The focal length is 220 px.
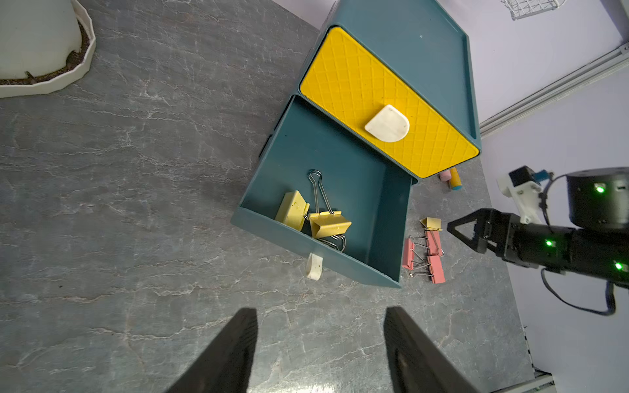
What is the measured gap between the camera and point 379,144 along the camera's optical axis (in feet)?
0.799

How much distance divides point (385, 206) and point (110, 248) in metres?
0.326

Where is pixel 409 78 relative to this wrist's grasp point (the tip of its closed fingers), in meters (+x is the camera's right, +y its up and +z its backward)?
(0.079, 0.143, -0.094)

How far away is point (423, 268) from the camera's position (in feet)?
1.476

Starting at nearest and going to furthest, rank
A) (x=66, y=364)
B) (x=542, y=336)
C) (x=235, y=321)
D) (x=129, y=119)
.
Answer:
1. (x=235, y=321)
2. (x=66, y=364)
3. (x=129, y=119)
4. (x=542, y=336)

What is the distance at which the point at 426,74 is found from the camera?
0.683ft

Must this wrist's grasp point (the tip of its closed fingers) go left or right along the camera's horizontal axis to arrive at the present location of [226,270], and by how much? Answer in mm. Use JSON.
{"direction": "left", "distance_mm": 114}

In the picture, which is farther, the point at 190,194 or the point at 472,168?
the point at 472,168

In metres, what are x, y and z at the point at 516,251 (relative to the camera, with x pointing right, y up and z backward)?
(0.288, -0.078, -0.318)

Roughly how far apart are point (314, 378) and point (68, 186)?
0.354 metres

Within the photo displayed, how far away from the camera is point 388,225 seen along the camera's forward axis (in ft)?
0.942

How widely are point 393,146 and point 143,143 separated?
0.993 feet

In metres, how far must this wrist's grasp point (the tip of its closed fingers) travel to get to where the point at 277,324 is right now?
0.229

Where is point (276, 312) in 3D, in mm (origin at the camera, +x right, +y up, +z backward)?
(-54, -147, -293)

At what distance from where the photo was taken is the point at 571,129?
62.1cm

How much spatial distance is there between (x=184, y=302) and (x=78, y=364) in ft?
0.291

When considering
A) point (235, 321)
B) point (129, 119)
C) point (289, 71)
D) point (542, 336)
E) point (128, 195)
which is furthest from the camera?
point (542, 336)

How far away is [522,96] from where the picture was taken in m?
0.708

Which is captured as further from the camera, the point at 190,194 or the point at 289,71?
the point at 289,71

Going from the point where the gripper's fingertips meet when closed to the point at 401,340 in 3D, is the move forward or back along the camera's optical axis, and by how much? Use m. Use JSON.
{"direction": "back", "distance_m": 0.022}

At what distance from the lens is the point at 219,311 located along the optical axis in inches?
10.33

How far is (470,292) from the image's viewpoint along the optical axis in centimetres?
50.2

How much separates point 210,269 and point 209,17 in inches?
15.48

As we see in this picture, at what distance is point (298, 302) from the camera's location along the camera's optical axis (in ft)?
1.018

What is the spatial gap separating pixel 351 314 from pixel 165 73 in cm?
43.3

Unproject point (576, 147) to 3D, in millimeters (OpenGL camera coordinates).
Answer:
(713, 120, -604)

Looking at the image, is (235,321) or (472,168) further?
(472,168)
